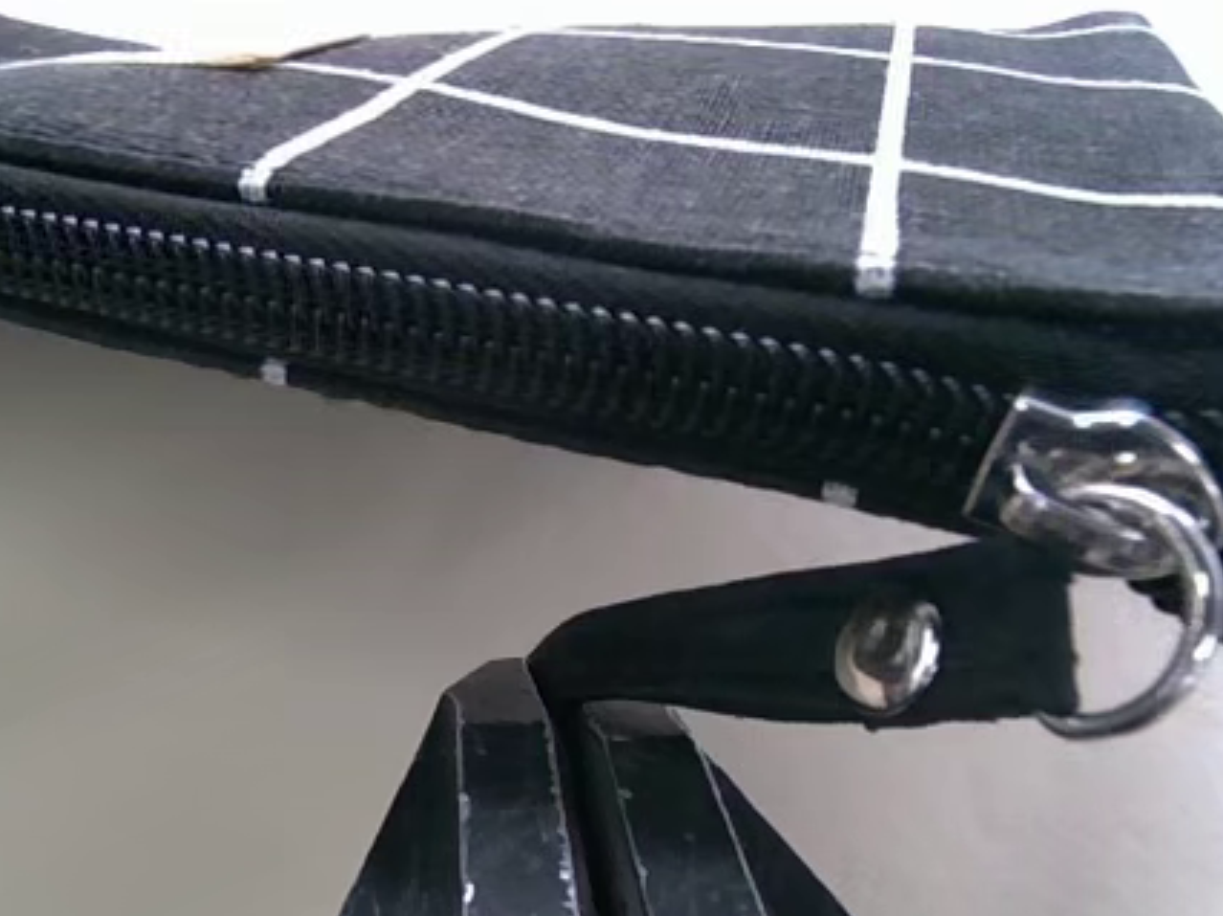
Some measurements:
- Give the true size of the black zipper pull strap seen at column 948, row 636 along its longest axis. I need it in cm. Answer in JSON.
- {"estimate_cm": 3.6}
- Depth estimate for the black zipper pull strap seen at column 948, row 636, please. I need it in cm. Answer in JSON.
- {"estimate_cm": 6.9}
